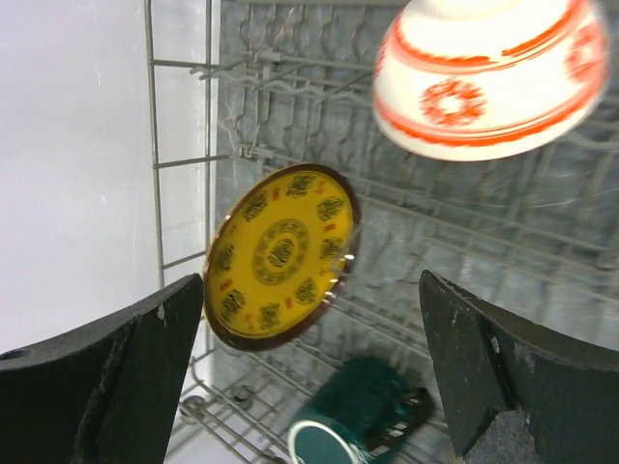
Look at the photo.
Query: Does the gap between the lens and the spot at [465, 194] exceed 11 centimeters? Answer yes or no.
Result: yes
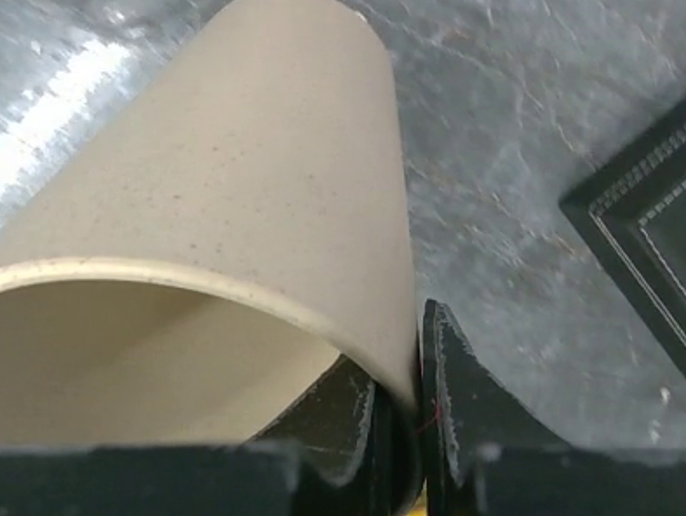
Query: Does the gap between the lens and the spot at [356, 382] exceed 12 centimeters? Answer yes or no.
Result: no
